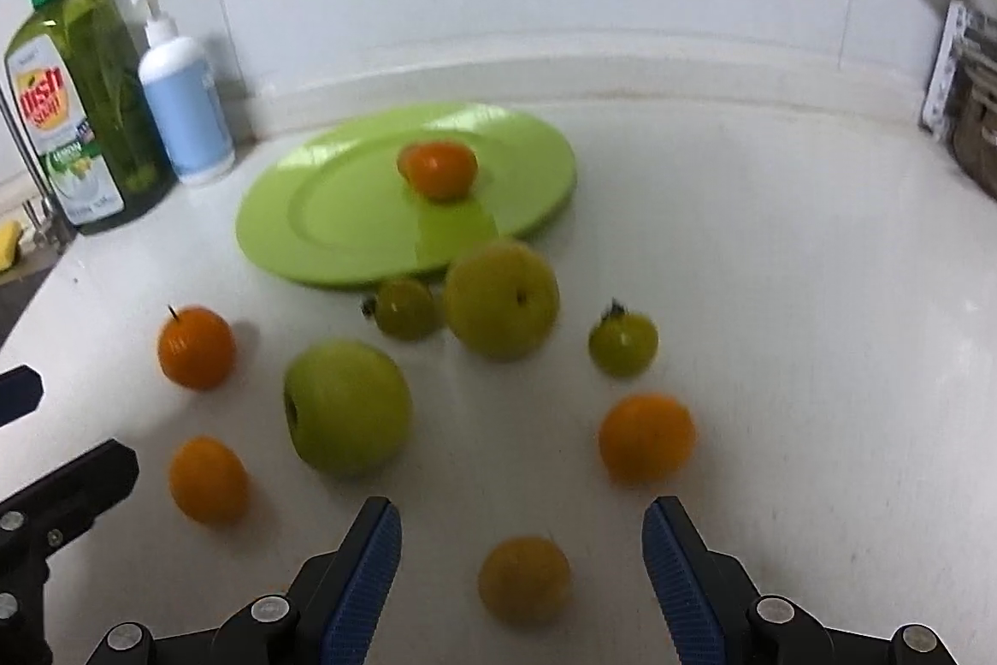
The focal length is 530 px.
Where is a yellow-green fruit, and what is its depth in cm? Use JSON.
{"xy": [502, 299], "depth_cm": 20.4}
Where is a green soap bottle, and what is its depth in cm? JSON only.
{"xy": [103, 133], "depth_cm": 29.6}
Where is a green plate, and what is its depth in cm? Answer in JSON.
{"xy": [331, 214], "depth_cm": 31.5}
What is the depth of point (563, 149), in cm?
32.2
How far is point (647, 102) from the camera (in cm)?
42.5
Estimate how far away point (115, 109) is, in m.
0.296
